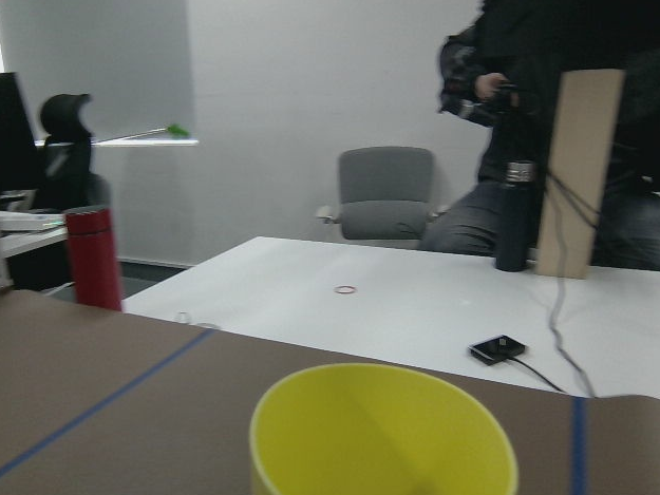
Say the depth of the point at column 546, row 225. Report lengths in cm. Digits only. 87.7
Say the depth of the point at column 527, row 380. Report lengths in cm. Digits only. 55.7
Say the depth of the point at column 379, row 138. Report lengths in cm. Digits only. 196.9
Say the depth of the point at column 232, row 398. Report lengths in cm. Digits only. 45.4
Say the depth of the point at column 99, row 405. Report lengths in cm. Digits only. 45.2
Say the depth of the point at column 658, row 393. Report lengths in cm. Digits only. 51.1
